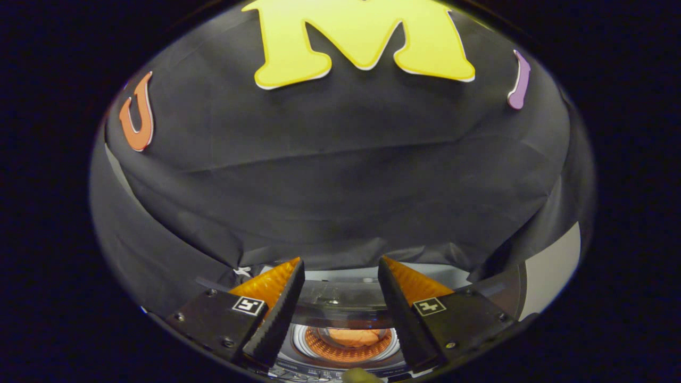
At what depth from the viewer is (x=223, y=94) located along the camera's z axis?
198 millimetres

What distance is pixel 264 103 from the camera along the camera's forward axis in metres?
0.236

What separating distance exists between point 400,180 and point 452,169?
0.505 feet

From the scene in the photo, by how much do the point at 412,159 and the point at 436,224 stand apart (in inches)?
14.29

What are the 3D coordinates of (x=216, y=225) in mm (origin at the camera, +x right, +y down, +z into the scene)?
(-522, 151, 538)

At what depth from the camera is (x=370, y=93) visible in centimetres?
24.0

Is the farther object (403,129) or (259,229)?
(259,229)

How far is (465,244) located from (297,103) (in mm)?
959

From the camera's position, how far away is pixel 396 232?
1.939ft

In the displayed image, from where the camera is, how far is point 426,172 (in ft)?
1.280

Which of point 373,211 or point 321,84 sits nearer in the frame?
point 321,84

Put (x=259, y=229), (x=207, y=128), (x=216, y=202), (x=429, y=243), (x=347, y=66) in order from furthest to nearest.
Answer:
1. (x=429, y=243)
2. (x=259, y=229)
3. (x=216, y=202)
4. (x=207, y=128)
5. (x=347, y=66)

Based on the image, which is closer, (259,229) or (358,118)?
(358,118)

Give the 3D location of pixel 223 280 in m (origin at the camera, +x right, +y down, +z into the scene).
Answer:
(-0.758, 0.621, 0.710)

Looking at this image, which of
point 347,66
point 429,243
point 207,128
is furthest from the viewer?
point 429,243

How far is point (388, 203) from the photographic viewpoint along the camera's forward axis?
467mm

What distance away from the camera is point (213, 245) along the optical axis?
636 mm

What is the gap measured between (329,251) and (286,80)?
2.229ft

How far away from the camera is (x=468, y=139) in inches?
12.33

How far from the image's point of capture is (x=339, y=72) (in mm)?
205

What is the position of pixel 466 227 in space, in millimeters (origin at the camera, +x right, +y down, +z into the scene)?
(539, 177, 609)

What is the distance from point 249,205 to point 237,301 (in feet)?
1.473

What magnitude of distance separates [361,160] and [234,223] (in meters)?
0.513
